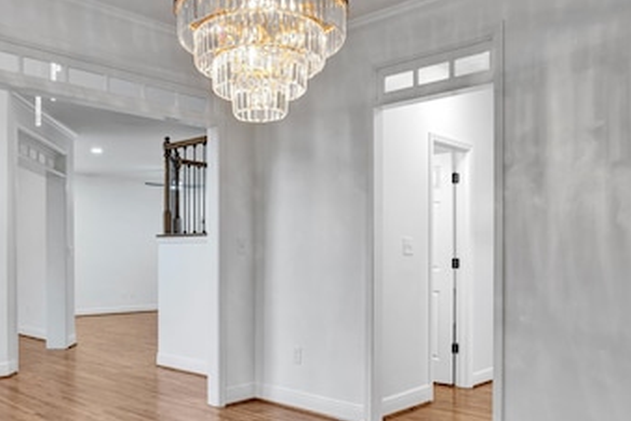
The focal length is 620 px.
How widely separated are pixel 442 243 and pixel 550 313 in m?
2.00

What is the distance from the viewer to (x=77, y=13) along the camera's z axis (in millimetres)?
3860

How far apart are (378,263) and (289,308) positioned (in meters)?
0.84

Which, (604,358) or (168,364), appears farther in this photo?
(168,364)

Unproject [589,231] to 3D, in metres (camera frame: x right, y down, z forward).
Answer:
(1.41, 0.13, 3.40)

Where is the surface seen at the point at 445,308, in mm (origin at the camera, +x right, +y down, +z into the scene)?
(1113, 860, 5465)

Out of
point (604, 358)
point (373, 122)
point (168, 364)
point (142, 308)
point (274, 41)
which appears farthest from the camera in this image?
point (142, 308)

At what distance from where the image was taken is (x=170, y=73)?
172 inches

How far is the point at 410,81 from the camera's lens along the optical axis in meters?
4.22

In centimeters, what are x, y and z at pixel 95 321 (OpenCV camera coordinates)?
(-380, 191, 1024)

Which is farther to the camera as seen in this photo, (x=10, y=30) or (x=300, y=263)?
(x=300, y=263)

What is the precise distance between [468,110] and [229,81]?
11.7 ft

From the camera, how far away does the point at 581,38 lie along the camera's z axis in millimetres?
3519

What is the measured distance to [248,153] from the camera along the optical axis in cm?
494

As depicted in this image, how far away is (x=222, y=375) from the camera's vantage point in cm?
456

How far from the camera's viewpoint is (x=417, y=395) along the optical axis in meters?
4.73

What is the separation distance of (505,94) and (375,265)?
133 cm

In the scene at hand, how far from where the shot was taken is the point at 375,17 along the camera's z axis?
14.3ft

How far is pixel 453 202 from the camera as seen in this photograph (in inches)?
218

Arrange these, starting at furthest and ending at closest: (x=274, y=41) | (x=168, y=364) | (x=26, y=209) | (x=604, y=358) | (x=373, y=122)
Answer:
(x=26, y=209)
(x=168, y=364)
(x=373, y=122)
(x=604, y=358)
(x=274, y=41)

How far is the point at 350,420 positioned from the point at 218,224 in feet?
5.64

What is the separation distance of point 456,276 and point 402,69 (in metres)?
2.07

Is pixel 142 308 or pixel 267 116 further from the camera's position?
pixel 142 308
